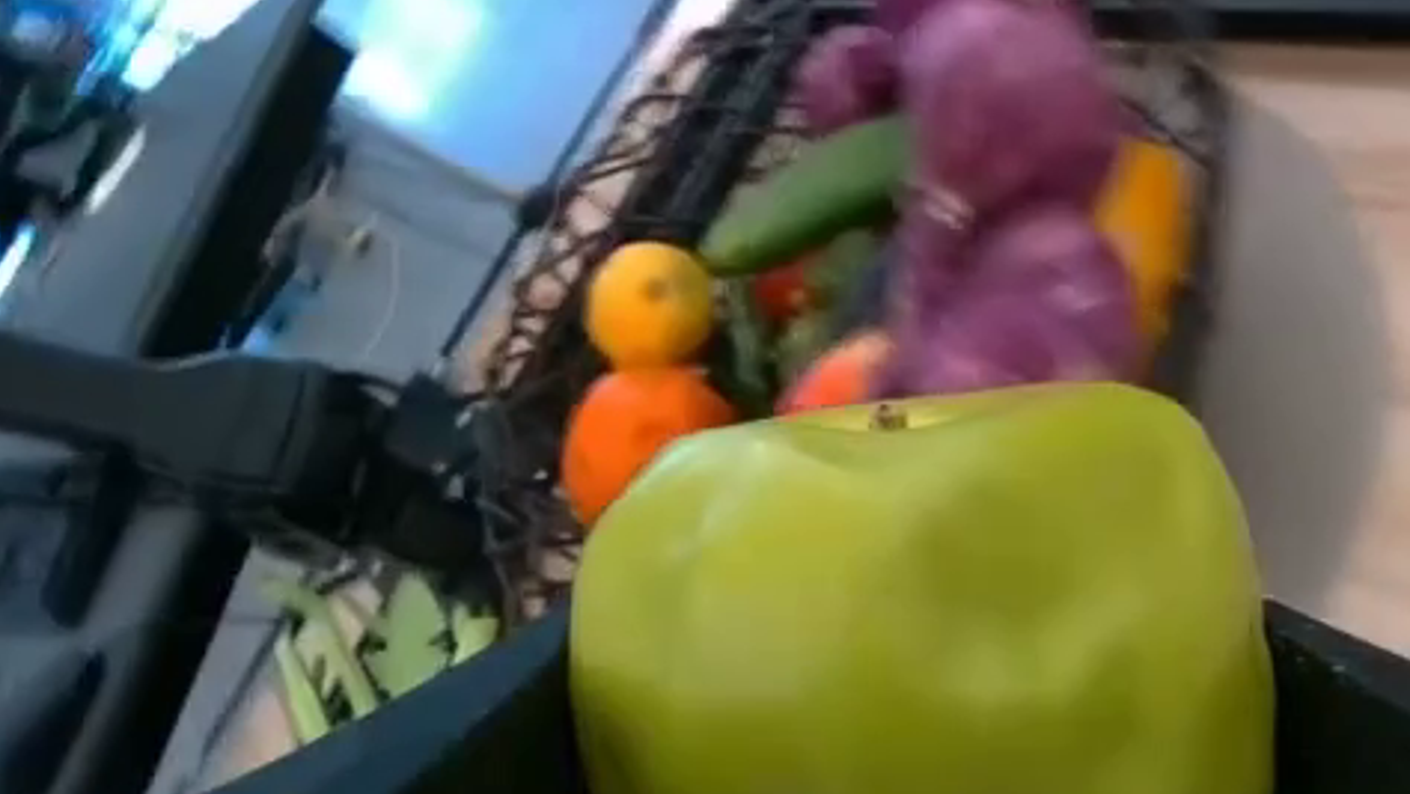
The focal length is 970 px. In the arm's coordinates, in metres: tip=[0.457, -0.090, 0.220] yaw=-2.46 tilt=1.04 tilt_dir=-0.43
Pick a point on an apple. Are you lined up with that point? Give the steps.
Apple: pixel (920, 676)
Going straight down, the gripper lands at: (929, 635)
Error right in the picture ≈ 0.014 m
Error up in the picture ≈ -0.014 m
Picture right, in the arm's axes = (cos(yaw), sin(yaw)) = (cos(-2.46), sin(-2.46)) = (-0.777, -0.630)
Picture up, in the arm's axes = (-sin(yaw), cos(yaw)) = (0.630, -0.777)
Move = error right * picture right + error up * picture up = 0.014 * (-0.777, -0.630) + (-0.014) * (0.630, -0.777) = (-0.020, 0.002) m
New position = tip + move = (0.457, -0.090) + (-0.020, 0.002) = (0.437, -0.088) m
Length of the move = sqrt((-0.020)^2 + 0.002^2) = 0.02010 m
Lined up (within 0.02 m)? 0.02010 >= 0.02, so no
